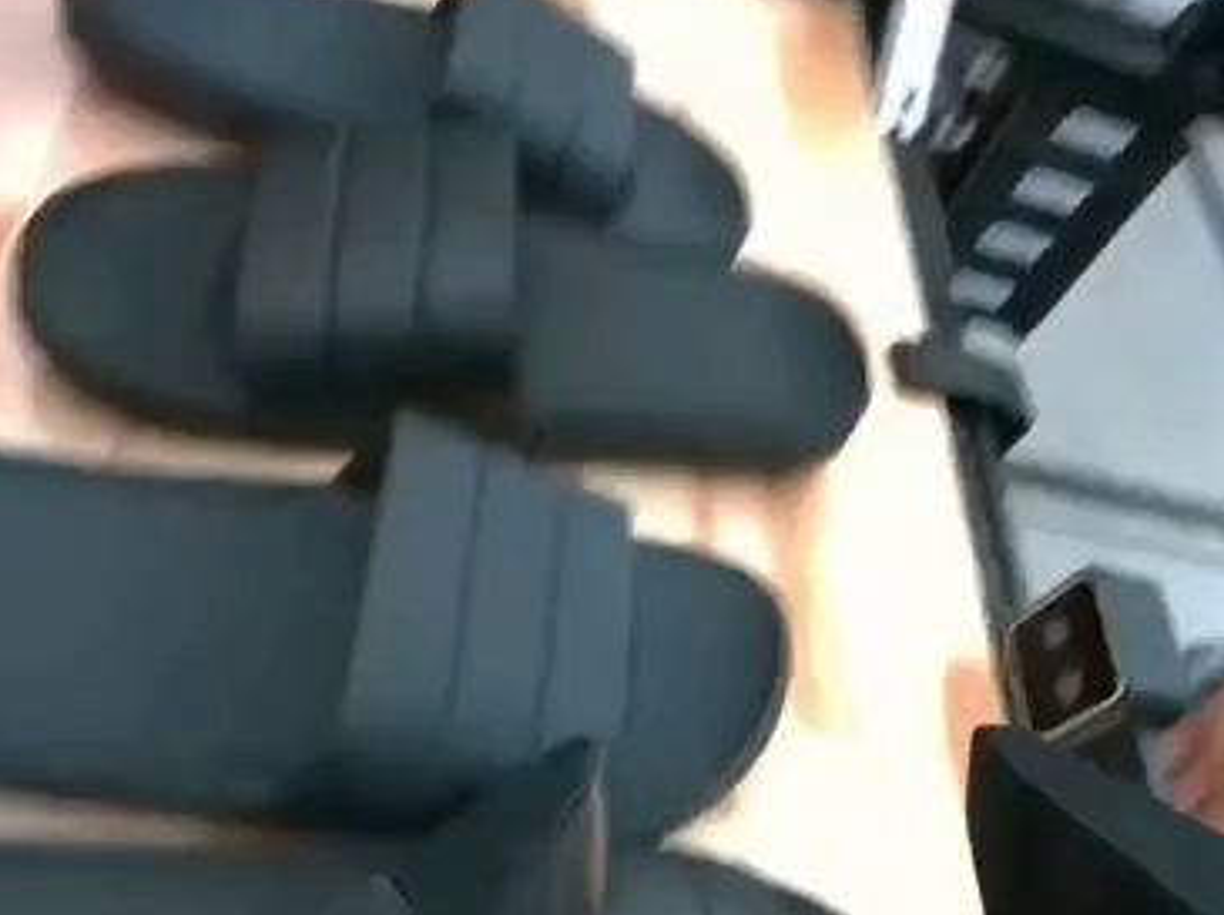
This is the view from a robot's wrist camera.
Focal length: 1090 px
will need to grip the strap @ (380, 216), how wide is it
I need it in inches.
roughly 2.9 in
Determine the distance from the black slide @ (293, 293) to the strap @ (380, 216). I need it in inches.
roughly 1.3 in
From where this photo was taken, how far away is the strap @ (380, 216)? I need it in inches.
roughly 11.8 in
